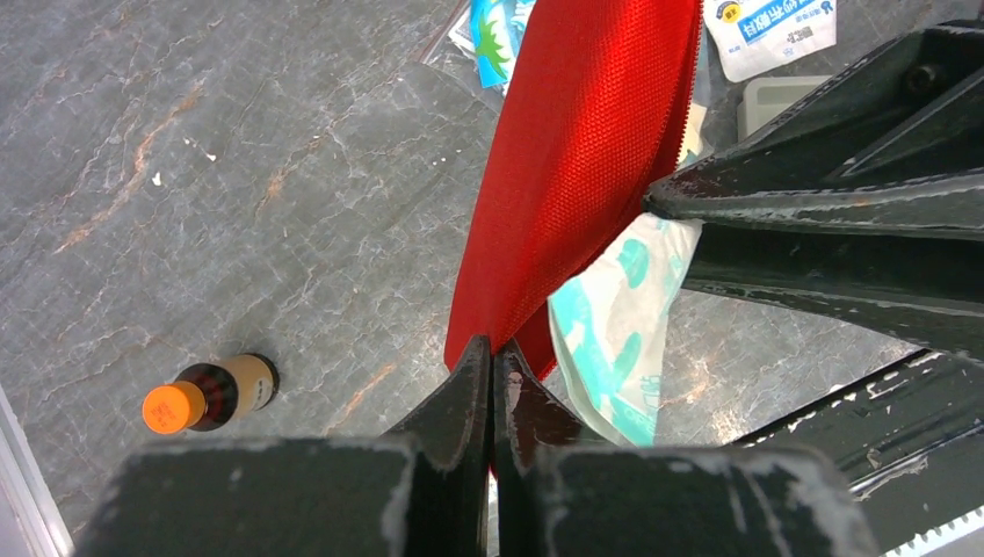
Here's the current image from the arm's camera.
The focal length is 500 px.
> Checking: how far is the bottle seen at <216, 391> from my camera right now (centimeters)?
31.6 cm.
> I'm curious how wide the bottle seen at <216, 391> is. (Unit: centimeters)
4.3 cm.
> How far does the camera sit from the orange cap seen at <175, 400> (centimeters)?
29.2 cm.
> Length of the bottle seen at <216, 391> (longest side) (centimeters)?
9.5 cm.
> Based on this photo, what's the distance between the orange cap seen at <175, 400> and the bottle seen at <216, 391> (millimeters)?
27 mm.
